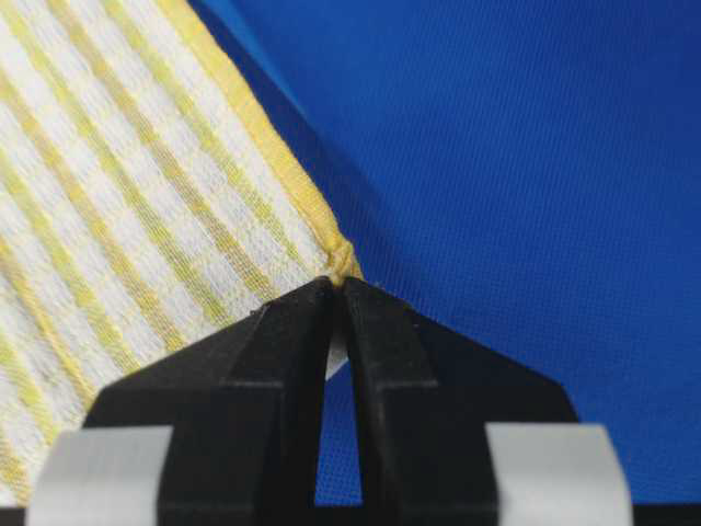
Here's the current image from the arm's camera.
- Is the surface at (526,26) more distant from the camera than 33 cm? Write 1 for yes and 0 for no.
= 0
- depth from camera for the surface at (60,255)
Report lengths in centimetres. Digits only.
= 18.6
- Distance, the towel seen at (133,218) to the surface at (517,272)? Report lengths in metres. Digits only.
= 0.102
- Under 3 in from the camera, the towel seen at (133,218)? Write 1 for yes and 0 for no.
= 0
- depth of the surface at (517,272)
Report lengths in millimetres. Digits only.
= 188
